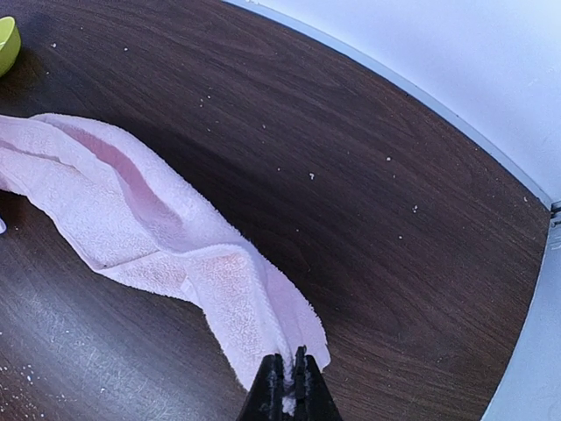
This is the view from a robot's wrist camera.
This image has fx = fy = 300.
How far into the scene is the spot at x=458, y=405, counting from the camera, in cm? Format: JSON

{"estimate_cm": 24.0}

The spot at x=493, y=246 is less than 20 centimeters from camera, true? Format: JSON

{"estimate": false}

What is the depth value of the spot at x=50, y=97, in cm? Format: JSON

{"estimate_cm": 27.6}

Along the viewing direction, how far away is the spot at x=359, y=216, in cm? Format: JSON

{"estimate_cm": 27.8}

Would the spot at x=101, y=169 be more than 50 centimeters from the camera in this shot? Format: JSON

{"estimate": false}

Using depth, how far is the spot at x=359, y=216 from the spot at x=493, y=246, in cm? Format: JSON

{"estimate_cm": 17.5}

